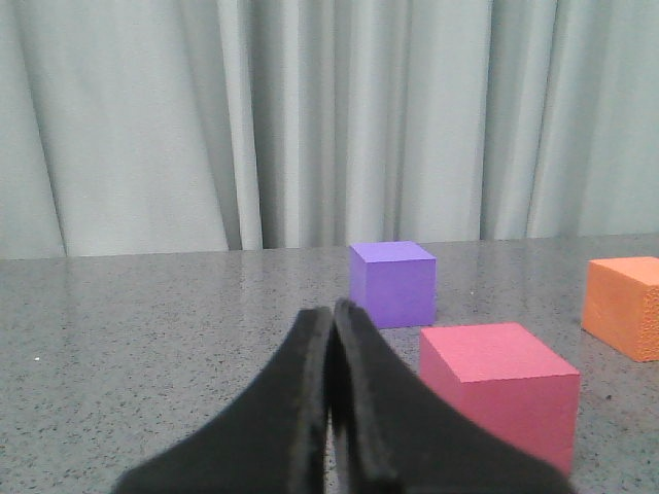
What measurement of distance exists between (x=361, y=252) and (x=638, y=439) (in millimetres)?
233

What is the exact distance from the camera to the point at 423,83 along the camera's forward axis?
0.68 metres

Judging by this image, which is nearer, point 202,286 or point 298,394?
point 298,394

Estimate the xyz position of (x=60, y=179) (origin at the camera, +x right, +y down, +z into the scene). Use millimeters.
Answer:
(-333, -55, 627)

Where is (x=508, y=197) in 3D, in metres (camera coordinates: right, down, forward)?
(0.251, -0.038, 0.716)

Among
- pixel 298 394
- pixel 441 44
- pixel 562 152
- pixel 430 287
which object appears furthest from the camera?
pixel 562 152

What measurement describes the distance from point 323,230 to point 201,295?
25.9 cm

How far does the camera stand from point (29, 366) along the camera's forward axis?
1.200 feet

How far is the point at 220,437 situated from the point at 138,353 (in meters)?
0.35

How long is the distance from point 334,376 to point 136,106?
584 millimetres

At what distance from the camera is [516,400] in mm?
239

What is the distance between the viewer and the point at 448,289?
0.52m

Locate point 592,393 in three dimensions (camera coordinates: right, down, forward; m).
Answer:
(0.171, 0.110, 0.331)

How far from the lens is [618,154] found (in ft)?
2.44

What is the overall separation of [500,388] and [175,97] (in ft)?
1.70

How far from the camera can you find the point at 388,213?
730mm

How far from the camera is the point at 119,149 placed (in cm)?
62.5

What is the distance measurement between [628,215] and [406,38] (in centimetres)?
43.1

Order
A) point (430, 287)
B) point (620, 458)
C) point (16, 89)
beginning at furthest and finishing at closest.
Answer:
point (16, 89) > point (430, 287) > point (620, 458)

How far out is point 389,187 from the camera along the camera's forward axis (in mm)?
719

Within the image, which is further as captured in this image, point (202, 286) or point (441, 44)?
point (441, 44)

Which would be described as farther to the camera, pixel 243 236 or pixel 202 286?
pixel 243 236

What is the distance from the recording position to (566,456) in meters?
0.25
